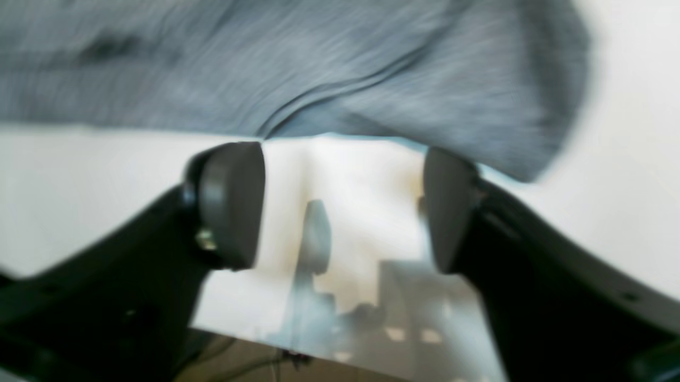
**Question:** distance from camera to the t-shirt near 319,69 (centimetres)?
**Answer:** 18.8 cm

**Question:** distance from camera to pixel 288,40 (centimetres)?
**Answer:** 19.6 cm

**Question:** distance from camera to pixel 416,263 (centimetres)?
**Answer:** 18.1 cm

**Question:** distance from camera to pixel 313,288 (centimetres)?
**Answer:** 19.6 cm

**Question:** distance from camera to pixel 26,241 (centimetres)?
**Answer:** 25.3 cm

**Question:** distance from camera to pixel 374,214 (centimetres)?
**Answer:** 18.7 cm

